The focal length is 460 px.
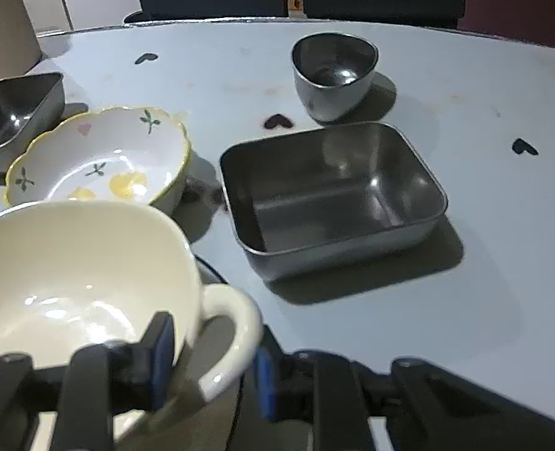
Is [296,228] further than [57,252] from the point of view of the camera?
Yes

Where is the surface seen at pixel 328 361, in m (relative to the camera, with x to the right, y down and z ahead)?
(0.012, 0.030, 0.100)

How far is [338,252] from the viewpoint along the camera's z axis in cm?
31.4

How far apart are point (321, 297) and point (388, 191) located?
0.113m

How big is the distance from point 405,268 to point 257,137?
0.199 meters

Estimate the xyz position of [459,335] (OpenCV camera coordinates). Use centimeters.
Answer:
(12.8, 7.5, 30.0)

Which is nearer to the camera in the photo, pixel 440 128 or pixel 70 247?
pixel 70 247

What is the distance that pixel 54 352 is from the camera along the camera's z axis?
0.667 ft

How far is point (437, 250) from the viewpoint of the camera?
1.148 feet

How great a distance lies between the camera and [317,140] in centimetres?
37.5

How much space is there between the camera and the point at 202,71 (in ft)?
1.791

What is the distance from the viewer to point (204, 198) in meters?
0.395

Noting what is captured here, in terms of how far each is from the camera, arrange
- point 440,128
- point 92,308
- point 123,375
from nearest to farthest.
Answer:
point 123,375 < point 92,308 < point 440,128

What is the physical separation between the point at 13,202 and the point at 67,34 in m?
0.456

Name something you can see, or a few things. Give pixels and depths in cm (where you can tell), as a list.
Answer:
- cream bowl (64, 274): 22.3 cm
- round cup (335, 75)
- white flowered bowl (100, 163): 42.6 cm
- rectangular tray (332, 186): 39.4 cm
- square tray (2, 117): 48.3 cm

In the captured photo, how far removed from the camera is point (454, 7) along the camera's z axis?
969mm

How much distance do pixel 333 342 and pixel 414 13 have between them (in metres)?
0.945

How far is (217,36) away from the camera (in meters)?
0.612
